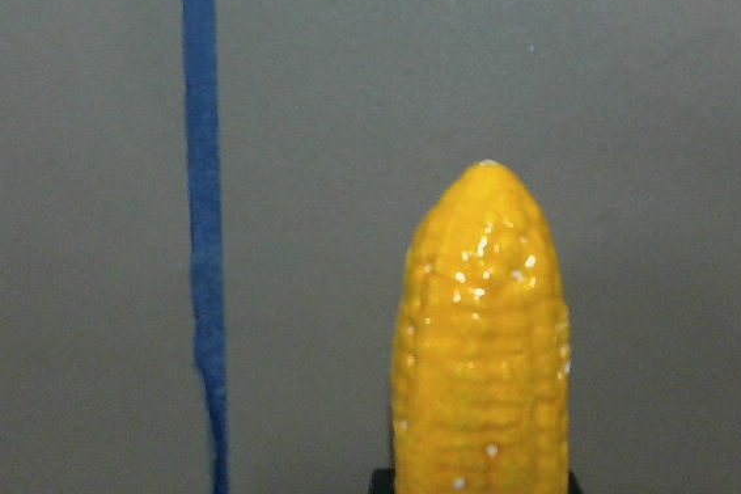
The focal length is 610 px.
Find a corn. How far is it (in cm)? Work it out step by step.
Position in the image: (481, 349)
Opposite edges: (397, 327), (568, 327)
Size in the image = 568 - 397 = 171 px
Actual size: about 3.6 cm
Distance from the camera = focal length * actual size / size in the image = 610 * 3.6 / 171 = 12.8 cm
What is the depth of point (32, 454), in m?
0.184
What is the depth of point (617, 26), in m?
0.172
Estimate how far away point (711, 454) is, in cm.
17.4
